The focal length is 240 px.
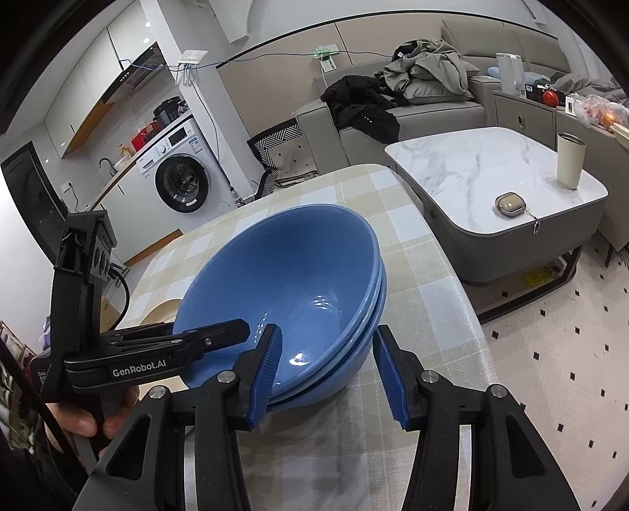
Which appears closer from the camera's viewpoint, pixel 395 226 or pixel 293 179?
pixel 395 226

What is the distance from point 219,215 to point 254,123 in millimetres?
967

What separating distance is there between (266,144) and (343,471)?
2433mm

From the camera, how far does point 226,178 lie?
1.73 metres

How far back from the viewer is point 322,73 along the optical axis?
1534 mm

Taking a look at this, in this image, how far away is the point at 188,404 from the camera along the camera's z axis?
66 mm

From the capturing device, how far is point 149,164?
1479 mm

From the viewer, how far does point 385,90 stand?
1.40 m

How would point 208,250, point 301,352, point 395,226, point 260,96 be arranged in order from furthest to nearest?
point 260,96
point 208,250
point 395,226
point 301,352

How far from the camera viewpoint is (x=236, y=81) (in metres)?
1.60

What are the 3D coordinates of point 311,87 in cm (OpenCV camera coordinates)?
(-12.5, -166.6, 171.9)

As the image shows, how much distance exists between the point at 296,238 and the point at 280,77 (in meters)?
2.25

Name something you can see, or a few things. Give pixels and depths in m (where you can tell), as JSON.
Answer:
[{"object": "plaid table", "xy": [413, 295], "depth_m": 0.254}, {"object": "washing machine", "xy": [181, 181], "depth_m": 1.704}, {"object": "small case", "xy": [509, 204], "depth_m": 0.387}, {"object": "cup", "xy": [570, 161]}, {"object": "marble coffee table", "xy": [472, 165], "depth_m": 0.573}, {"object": "cream ribbed plate", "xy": [163, 311]}]

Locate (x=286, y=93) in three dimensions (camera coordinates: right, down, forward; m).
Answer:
(-0.360, -1.625, 1.749)

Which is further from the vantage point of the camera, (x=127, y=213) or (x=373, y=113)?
(x=127, y=213)

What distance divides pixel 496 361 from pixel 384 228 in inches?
21.91

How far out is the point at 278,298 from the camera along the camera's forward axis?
22.7cm

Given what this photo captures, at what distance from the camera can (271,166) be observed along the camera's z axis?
7.290 feet
